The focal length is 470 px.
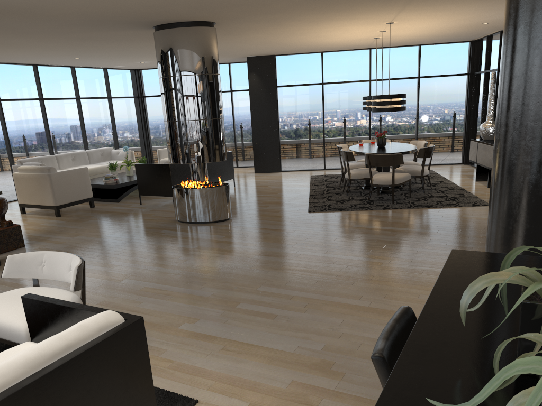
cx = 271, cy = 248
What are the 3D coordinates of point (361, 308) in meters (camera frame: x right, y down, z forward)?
(0.74, 0.50, 3.81)

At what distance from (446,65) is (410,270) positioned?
25.9 feet

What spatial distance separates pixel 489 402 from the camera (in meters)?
0.89

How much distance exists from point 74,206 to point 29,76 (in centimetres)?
339

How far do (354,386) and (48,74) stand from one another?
408 inches

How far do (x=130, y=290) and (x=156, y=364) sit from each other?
1.51 metres

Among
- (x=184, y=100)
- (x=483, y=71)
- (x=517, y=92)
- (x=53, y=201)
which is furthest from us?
(x=483, y=71)

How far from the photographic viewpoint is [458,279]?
4.89 feet

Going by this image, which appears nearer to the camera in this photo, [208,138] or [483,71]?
[208,138]

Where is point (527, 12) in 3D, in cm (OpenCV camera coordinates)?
(124, -113, 225)

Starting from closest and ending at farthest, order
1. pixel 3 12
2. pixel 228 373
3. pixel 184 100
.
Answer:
pixel 228 373, pixel 3 12, pixel 184 100

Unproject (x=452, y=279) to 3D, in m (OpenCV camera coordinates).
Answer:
(0.58, 0.10, 1.49)

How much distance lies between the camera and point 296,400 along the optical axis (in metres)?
2.69

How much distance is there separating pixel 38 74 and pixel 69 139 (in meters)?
1.51

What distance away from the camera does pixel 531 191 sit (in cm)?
244

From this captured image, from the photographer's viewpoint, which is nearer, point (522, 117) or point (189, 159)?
point (522, 117)

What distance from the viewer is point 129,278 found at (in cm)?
482

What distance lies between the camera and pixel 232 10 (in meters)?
5.58

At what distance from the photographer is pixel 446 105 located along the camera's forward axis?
1089cm

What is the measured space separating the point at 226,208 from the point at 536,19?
5.13m

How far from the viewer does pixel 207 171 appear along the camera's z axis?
6957 millimetres

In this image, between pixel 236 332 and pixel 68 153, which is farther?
pixel 68 153

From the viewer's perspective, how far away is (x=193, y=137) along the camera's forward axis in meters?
6.55
